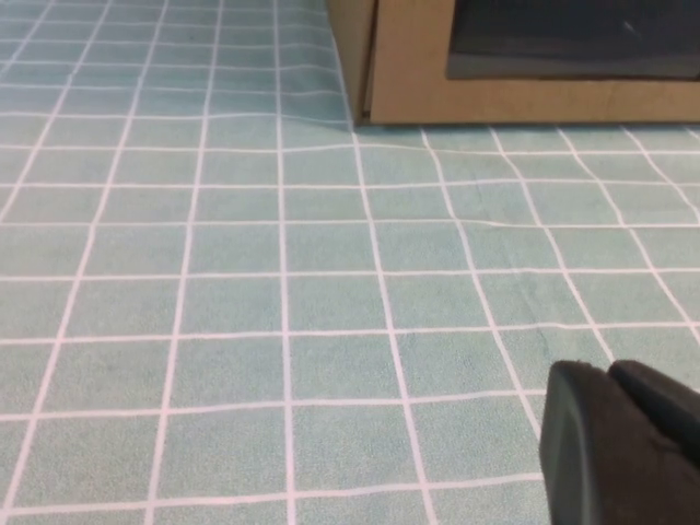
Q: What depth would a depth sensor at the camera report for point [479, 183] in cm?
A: 38.8
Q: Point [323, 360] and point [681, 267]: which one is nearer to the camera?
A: point [323, 360]
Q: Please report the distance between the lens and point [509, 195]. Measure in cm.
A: 38.1
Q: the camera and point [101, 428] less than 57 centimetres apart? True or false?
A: True.
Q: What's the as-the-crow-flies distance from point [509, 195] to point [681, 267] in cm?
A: 9.7
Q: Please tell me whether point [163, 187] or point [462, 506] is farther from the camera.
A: point [163, 187]
